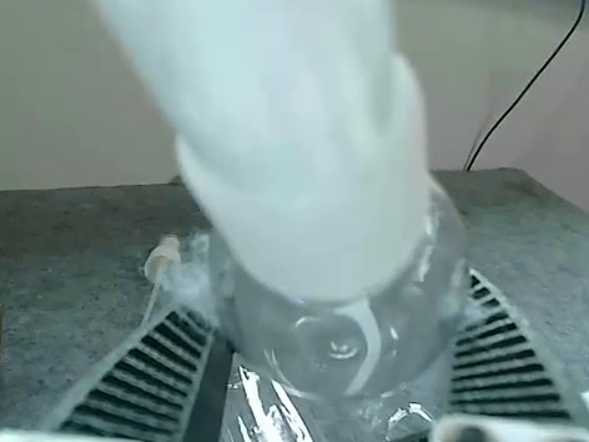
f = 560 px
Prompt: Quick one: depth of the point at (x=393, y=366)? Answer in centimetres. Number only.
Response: 10.2

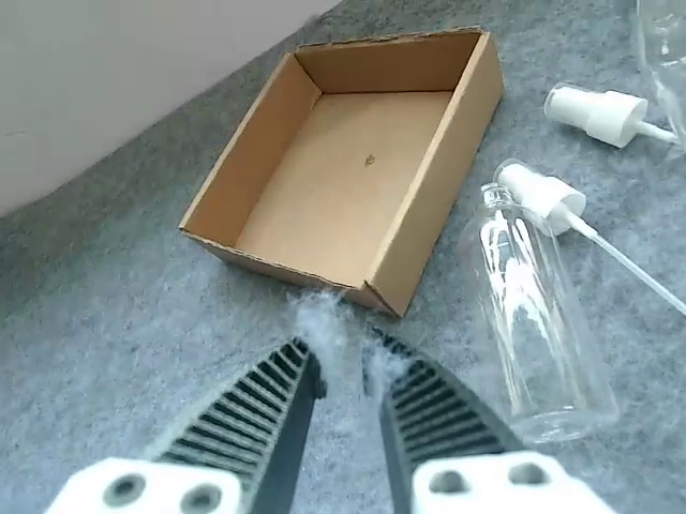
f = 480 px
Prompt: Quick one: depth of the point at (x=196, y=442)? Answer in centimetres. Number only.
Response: 9.0

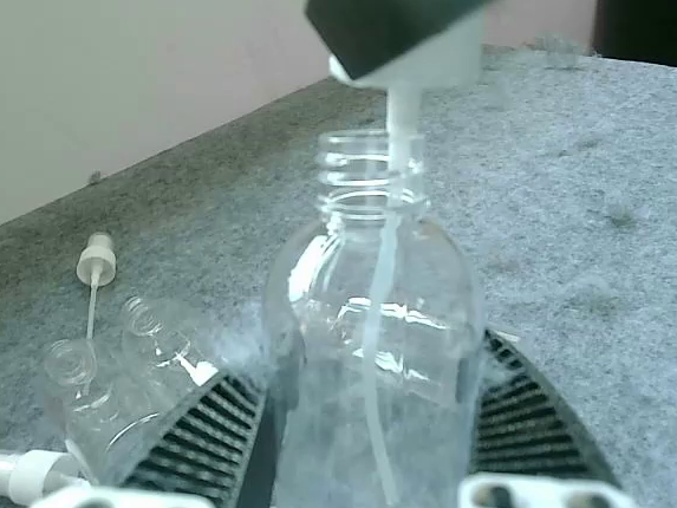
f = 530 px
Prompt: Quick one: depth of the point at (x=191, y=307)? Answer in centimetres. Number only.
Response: 31.5

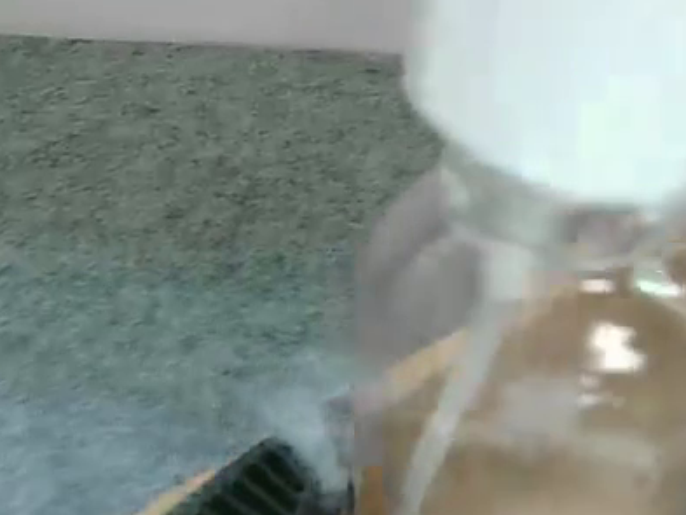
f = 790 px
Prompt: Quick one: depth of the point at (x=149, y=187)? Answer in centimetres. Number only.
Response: 24.2

